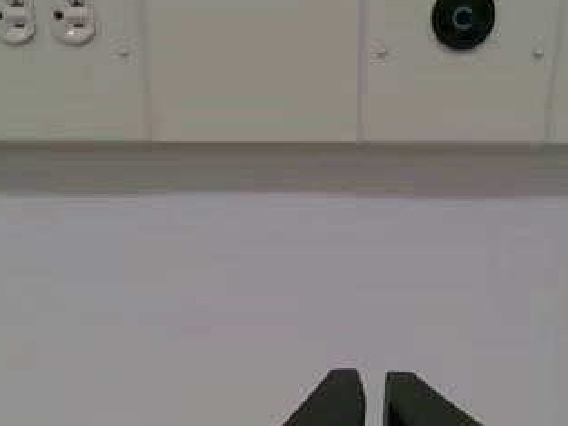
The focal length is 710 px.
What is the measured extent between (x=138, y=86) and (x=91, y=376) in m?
0.267

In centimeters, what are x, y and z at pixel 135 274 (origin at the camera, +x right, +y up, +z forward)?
(-12.1, -5.1, 58.0)

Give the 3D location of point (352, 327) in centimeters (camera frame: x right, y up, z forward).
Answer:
(5.8, -9.6, 58.2)

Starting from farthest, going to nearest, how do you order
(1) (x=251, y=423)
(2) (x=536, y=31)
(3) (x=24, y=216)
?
(1) (x=251, y=423)
(3) (x=24, y=216)
(2) (x=536, y=31)

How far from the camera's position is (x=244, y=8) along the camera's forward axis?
1.522ft

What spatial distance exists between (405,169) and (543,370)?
0.703 ft

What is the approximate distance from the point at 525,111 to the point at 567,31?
0.056 metres

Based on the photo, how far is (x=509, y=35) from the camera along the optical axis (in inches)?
18.10

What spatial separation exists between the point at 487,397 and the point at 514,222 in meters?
0.159

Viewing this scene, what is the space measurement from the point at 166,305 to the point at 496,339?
0.910ft

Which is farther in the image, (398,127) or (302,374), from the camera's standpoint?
(302,374)

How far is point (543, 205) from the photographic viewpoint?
545 millimetres

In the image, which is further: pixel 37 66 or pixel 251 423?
pixel 251 423

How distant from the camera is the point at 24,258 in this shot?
58.2 centimetres

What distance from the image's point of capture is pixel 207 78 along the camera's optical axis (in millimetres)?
481

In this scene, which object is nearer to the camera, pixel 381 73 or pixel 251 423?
pixel 381 73

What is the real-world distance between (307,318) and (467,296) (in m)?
0.133

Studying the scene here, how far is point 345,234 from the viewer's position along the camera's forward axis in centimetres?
56.1

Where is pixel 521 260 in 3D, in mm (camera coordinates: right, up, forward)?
(191, -38, 558)

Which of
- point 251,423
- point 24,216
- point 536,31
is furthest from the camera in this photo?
point 251,423

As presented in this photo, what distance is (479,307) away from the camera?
1.875 ft

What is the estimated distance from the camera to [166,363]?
60.1cm

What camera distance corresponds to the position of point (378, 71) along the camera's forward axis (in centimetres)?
47.3
